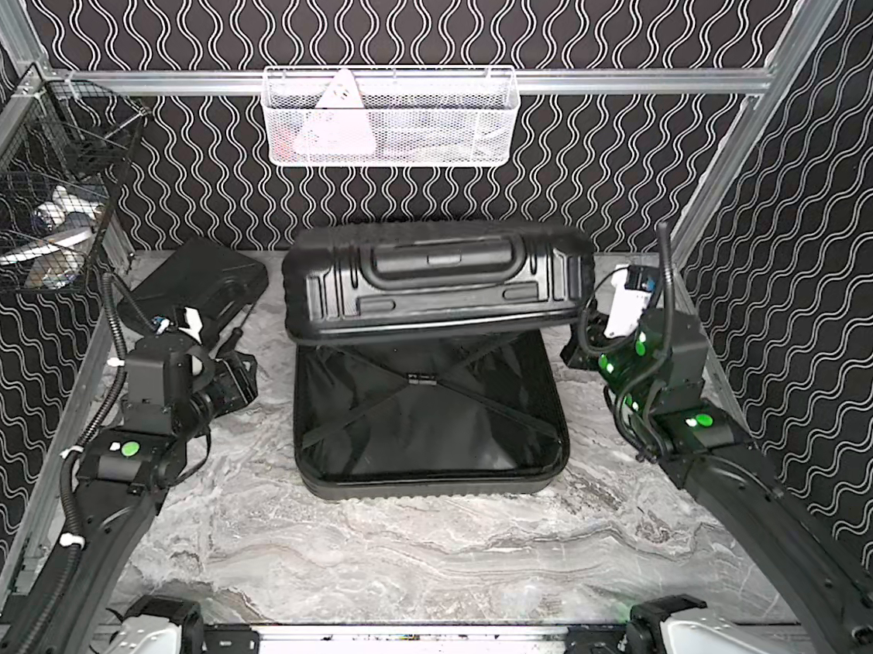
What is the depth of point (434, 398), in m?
0.92
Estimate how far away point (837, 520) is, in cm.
82.0
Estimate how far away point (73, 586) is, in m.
0.45
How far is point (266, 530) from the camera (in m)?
0.87
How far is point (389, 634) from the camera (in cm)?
78.9
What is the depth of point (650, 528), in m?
0.87
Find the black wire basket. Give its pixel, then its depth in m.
(33, 213), 0.854 m
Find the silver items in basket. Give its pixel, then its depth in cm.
(62, 227), 86.8 cm
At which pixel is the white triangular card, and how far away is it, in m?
(336, 124), 0.904 m
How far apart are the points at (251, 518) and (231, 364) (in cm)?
31.4
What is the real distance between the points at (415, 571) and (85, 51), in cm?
95.2
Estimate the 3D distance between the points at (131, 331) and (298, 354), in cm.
36.6
